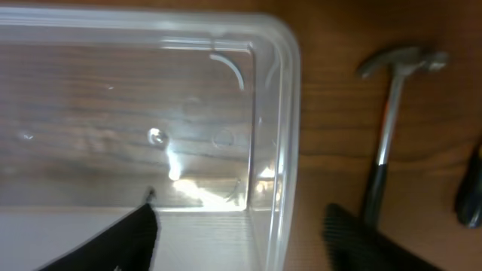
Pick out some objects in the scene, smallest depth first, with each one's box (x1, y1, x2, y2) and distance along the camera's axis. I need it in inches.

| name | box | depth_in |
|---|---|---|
| claw hammer | [357, 46, 448, 228] | 7.7 |
| clear plastic container | [0, 7, 300, 271] | 8.5 |
| black screwdriver | [455, 145, 482, 228] | 9.5 |

